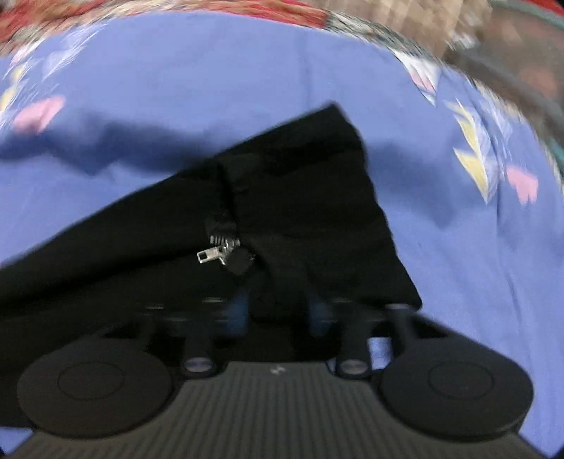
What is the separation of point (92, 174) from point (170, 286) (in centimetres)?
15.4

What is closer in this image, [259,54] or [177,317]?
[177,317]

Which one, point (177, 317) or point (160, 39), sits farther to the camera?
point (160, 39)

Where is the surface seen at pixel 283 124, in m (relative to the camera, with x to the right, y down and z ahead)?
(0.006, -0.083, 0.201)

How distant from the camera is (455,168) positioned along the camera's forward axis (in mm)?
228

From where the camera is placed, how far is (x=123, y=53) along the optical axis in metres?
0.22

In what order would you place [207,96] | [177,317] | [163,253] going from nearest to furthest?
1. [177,317]
2. [163,253]
3. [207,96]

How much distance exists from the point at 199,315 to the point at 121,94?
0.23 meters

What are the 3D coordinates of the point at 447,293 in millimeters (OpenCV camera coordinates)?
(151, 58, 192)

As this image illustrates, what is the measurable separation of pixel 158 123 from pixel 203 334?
19.4 cm

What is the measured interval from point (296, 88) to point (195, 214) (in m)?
0.15

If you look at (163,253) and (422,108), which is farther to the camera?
(422,108)

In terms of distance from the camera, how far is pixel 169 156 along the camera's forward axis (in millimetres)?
207

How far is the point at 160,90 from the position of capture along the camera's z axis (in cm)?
20.6

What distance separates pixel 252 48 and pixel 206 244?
207mm

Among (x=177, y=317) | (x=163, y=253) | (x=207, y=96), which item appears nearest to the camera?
(x=177, y=317)

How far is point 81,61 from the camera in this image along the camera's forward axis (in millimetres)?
215

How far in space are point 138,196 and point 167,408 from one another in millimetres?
184

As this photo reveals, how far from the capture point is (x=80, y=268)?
0.493 ft

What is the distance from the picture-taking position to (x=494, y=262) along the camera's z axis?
0.688ft

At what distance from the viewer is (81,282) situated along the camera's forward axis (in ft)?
0.49

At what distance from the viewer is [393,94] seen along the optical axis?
0.795 ft

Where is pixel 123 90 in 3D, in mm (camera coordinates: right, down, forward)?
(-151, -135, 203)
